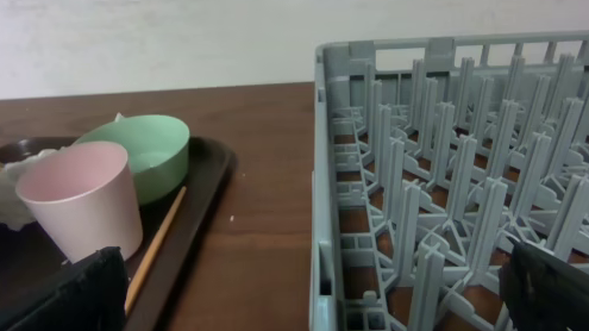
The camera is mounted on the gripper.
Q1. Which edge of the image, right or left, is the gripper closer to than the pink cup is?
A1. Right

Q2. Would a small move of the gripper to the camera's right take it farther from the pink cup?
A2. Yes

